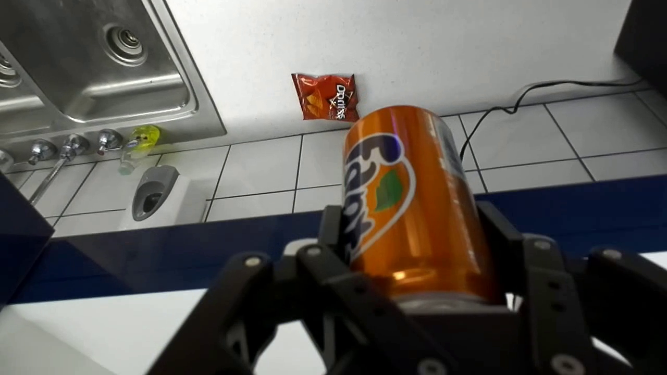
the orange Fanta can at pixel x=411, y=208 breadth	5 cm
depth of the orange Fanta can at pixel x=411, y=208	13 cm
